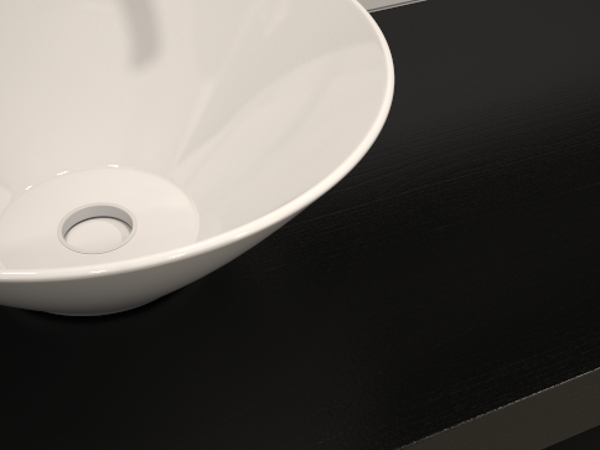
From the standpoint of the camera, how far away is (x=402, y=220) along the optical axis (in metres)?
1.14

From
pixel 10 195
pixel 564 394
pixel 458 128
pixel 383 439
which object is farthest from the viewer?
pixel 458 128

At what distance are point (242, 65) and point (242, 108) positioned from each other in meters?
0.05

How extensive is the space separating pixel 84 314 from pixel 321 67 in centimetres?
32

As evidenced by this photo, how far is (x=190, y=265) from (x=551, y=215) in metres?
0.48

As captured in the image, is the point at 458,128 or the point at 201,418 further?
the point at 458,128

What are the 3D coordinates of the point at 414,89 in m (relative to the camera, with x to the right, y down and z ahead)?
(0.14, -0.17, 1.33)

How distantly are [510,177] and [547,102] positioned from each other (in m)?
0.17

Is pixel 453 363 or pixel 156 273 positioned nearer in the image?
pixel 156 273

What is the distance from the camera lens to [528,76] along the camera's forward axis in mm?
1360

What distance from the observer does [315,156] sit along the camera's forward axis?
3.16ft

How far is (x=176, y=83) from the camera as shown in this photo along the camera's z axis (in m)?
1.16

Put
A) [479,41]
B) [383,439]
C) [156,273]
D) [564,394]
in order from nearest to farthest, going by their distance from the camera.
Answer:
[156,273]
[383,439]
[564,394]
[479,41]

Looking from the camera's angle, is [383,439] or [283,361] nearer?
[383,439]

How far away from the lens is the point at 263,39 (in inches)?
44.2

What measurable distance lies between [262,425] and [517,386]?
0.23 meters

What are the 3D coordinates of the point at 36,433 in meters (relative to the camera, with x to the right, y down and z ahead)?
(-0.21, 0.17, 0.93)

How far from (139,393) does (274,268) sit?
19 centimetres

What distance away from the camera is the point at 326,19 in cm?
108

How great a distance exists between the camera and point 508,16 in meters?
1.47

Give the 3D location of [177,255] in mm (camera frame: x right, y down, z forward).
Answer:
(-85, 21, 775)

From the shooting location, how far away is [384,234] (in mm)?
1123

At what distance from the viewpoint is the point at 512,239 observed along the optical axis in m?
1.12
